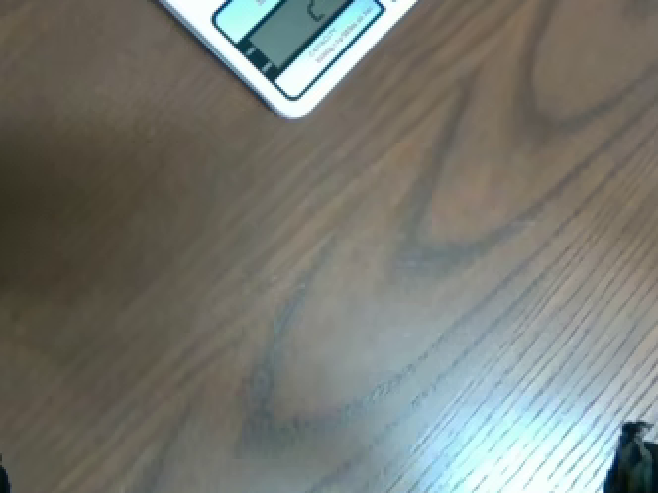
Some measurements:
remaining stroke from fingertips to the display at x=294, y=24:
25.0cm
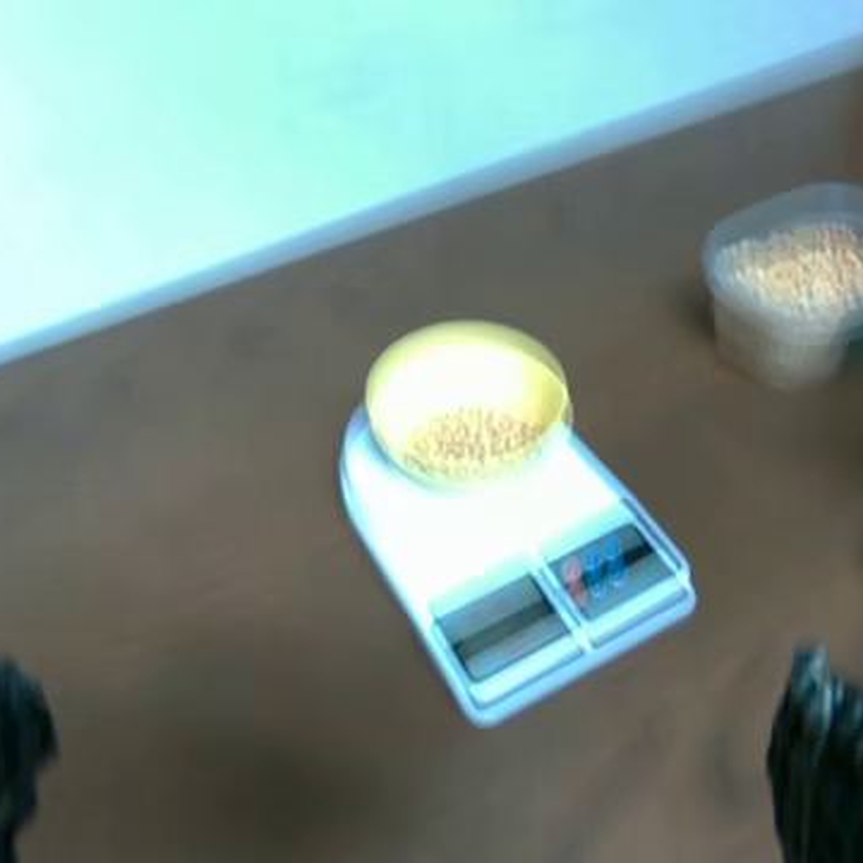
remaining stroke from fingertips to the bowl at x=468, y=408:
37.8cm
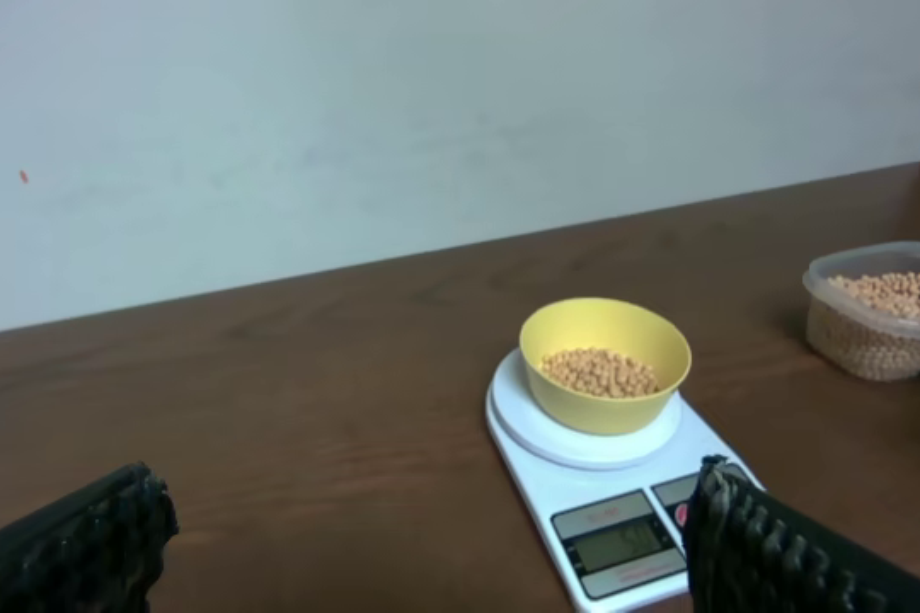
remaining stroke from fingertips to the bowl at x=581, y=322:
32.1cm
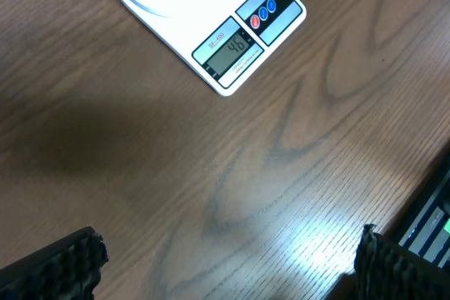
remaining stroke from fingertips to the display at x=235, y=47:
25.7cm
